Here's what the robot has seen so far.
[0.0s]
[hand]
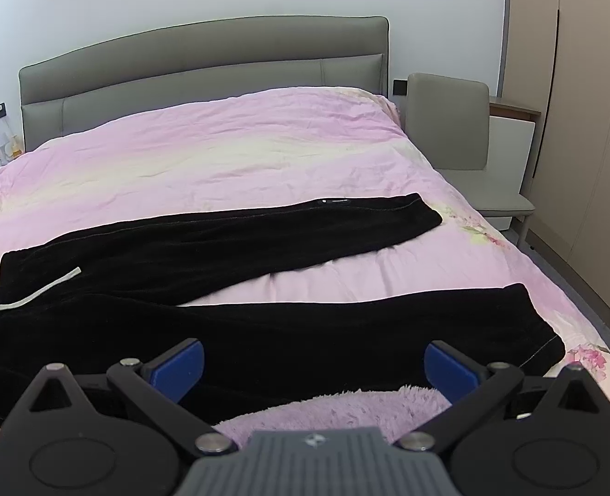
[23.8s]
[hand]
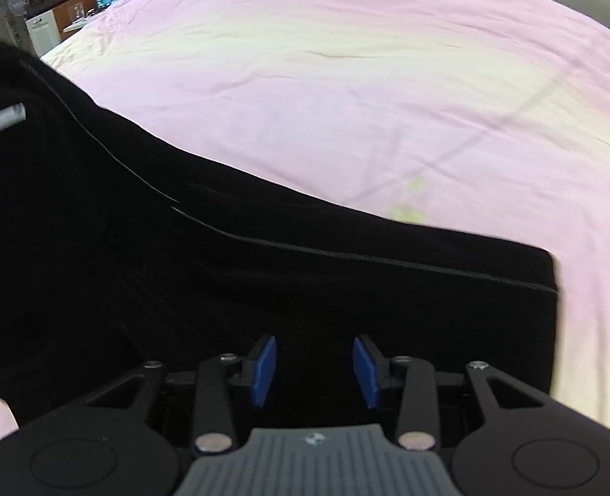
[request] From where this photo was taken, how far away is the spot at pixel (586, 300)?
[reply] 22.1 cm
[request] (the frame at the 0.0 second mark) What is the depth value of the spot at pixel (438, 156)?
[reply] 142.1 cm
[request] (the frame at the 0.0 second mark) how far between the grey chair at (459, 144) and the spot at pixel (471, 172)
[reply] 14.2 cm
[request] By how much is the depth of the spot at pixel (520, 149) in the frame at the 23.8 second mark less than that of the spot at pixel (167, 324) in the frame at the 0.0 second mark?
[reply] 13.8 cm
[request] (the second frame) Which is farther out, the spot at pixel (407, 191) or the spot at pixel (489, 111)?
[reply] the spot at pixel (489, 111)
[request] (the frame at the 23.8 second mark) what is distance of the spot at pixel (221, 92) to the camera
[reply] 41.7 cm
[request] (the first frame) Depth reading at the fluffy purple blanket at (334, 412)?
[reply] 24.2 cm
